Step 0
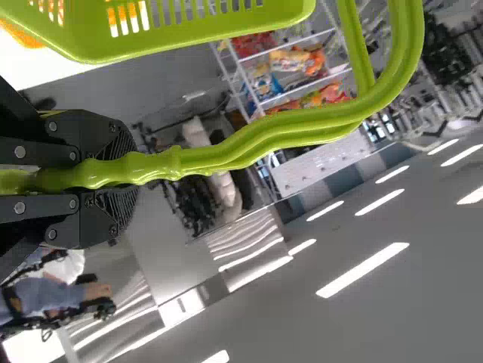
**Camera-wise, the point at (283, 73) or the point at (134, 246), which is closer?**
The point at (283, 73) is nearer the lens.

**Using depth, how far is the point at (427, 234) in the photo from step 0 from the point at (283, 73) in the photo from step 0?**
I get 9.7 feet.

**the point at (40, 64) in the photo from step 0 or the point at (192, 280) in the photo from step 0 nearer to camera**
The point at (40, 64) in the photo from step 0.

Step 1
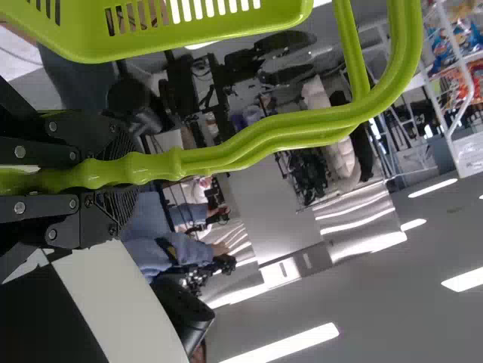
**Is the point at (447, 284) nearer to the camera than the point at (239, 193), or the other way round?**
The point at (447, 284), by the look of it.

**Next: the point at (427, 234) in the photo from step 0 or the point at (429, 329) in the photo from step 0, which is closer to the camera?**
The point at (429, 329) in the photo from step 0 is the nearer one.

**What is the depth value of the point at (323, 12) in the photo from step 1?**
Looks like 8.0 feet.

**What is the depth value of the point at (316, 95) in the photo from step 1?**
Roughly 10.7 feet from the viewpoint.

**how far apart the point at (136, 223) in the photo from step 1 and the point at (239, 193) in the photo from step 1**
I'd say 11.3 feet.

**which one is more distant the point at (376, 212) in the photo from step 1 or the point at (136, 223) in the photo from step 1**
My answer is the point at (376, 212) in the photo from step 1.

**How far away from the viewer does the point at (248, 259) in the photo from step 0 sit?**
It's roughly 13.3 feet from the lens.

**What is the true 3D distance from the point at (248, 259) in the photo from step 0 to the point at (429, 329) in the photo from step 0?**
Roughly 7.7 feet in a straight line.

